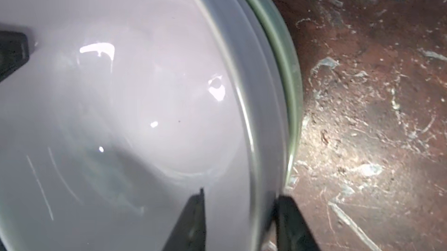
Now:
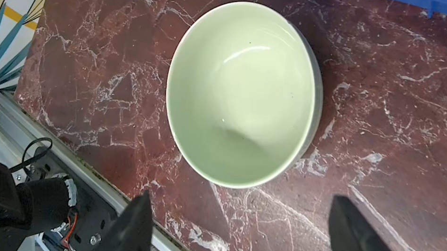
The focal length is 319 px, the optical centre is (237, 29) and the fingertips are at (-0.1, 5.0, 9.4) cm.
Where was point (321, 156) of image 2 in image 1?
[288, 163]
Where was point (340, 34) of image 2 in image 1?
out of view
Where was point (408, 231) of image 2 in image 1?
out of view
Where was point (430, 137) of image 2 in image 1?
out of view
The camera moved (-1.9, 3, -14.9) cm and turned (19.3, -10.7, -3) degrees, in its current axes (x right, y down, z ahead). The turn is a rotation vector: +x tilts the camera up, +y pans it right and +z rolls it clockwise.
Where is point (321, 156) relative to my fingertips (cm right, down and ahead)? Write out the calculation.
Same point in image 1: (288, 163)
Lens distortion: small
With the camera's turn undone = (288, 163) rotated by (-19.3, 10.7, 3) degrees = (361, 336)
Shift in y = 336 − 156 = 180 px
Pixels from centre = 336 − 29 = 307 px
Depth = (focal length × move down − pixels from centre × move ahead) ÷ shift = (319 × 3 − 307 × (-14.9)) ÷ 180 = (957 − (-4574.3)) ÷ 180 = 5531.3 ÷ 180 = 30.7 cm
Right of the camera ≈ 8.1 cm
Down from the camera ≈ 11.5 cm
Offset = (right, down, depth) − fingertips = (8.1, 11.5, 30.7) − (-0.1, 5.0, 9.4) = (8.2, 6.5, 21.3) cm
Would closing now pinch that exact spot? no
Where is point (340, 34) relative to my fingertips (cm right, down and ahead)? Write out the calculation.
Same point in image 1: out of view, so can't triangulate
Depth ≈ 32.0 cm
Right of the camera = (x − centre x) × depth ÷ focal length = (340 − 237) × 32.0 ÷ 319 = 10.3 cm
Down from the camera = (y − centre y) × depth ÷ focal length = (34 − 29) × 32.0 ÷ 319 = 0.5 cm
Offset = (right, down, depth) − fingertips = (10.3, 0.5, 32.0) − (-0.1, 5.0, 9.4) = (10.4, -4.5, 22.6) cm
Would closing now pinch that exact spot? no
